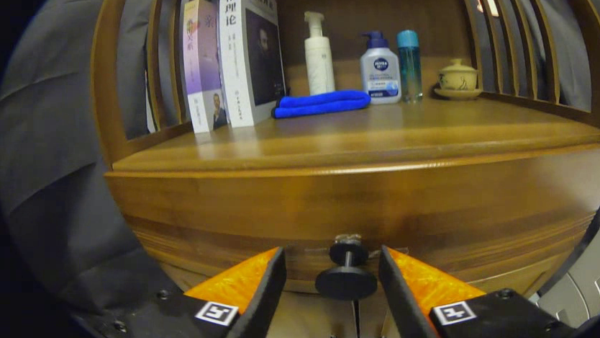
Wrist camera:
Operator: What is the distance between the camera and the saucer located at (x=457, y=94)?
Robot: 0.299 m.
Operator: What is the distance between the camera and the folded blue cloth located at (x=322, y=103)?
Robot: 0.303 m.
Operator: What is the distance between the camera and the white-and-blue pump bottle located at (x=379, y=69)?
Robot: 0.305 m.
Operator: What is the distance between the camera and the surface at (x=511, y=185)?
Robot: 0.108 m.
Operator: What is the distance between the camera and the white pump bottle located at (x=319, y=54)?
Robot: 0.328 m.
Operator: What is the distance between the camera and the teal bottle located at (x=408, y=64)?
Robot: 0.306 m.
